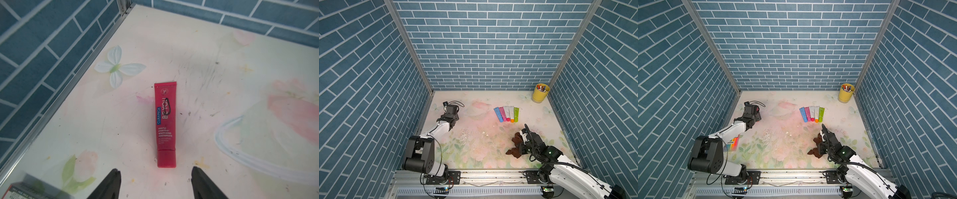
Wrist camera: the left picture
Operator: Could you tell me how far to the left or right the toothpaste tube at (165,123) is from the fingers?
Robot: Right 1.5 cm
Operator: Give the along-axis distance from the fingertip plane to the toothpaste tube at (165,123).
Robot: Roughly 9.7 cm
